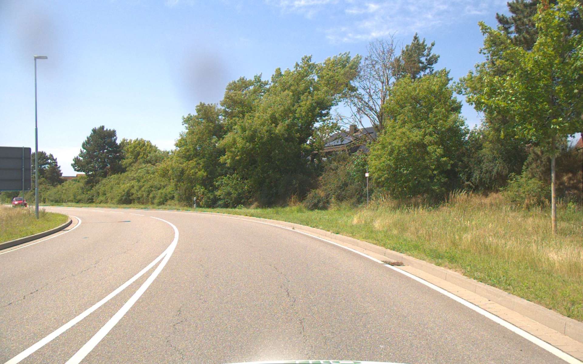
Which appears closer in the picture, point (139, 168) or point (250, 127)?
point (250, 127)

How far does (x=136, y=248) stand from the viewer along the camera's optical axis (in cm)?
1251

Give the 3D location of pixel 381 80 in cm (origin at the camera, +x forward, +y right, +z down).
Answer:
(3111, 541, -599)

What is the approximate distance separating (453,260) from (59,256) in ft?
29.7

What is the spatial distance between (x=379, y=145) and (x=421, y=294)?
2202 cm

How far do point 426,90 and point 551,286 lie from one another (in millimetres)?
20774

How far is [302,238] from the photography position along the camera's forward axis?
14871mm

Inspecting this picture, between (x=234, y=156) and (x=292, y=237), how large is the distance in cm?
2708

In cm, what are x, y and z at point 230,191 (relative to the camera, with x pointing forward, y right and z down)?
(4201, -565, 105)

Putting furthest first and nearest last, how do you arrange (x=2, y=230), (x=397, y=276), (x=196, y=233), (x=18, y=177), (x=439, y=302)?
(x=18, y=177) → (x=2, y=230) → (x=196, y=233) → (x=397, y=276) → (x=439, y=302)

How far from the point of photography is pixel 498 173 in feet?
78.6

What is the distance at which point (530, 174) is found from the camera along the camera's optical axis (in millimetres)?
21442

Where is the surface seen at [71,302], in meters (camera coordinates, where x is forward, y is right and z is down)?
(6.59, -3.03, 1.59)

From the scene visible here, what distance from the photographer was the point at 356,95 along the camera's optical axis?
33.3m

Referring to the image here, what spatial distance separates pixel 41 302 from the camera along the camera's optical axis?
264 inches

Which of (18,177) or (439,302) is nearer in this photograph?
(439,302)

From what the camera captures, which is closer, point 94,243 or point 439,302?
point 439,302

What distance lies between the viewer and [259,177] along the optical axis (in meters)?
38.1

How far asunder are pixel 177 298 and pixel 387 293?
2.95 meters

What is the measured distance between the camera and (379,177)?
29246 mm

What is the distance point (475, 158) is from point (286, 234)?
13368 millimetres

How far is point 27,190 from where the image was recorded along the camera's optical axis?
35810 mm

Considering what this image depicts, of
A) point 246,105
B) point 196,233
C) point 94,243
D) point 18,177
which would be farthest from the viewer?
point 246,105
